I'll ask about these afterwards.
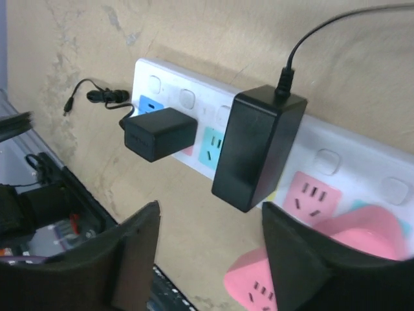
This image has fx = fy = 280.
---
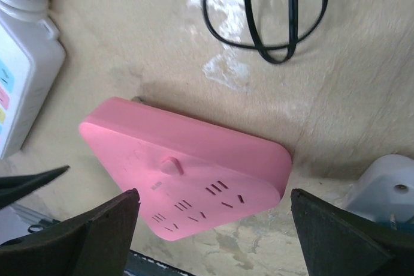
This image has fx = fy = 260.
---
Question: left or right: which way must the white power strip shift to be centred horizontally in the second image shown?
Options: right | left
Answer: right

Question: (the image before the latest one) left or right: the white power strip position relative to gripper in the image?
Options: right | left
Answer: right

